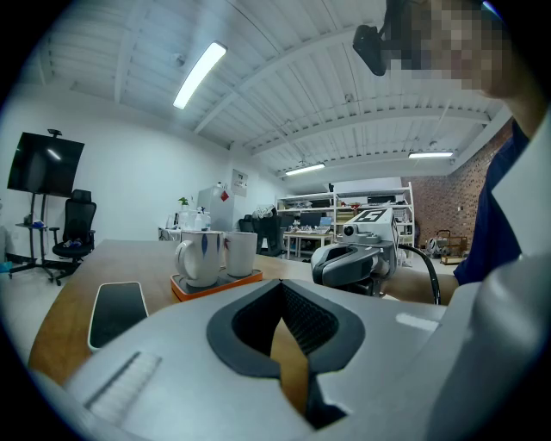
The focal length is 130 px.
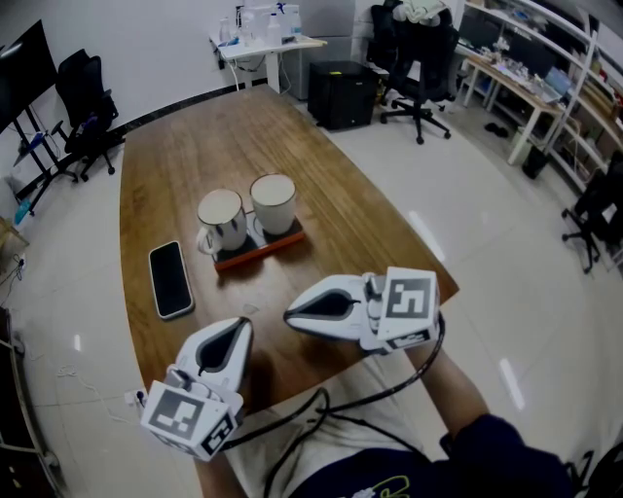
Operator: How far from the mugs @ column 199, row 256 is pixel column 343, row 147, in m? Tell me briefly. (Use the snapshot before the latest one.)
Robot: My estimate is 3.95m.
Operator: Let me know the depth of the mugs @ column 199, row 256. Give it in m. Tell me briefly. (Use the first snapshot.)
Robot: Close to 0.19m.
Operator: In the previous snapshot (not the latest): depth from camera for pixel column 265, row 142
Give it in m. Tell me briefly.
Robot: 3.16m, roughly.
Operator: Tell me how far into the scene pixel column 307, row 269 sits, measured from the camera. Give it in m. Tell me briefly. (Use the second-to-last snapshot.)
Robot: Approximately 0.42m.
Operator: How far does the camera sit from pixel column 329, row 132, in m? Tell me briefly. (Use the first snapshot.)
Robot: 2.32m, roughly.
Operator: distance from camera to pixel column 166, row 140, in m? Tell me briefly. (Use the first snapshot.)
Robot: 1.85m, roughly.
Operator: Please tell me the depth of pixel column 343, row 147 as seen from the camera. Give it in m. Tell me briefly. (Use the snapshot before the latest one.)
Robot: Looks like 3.03m.
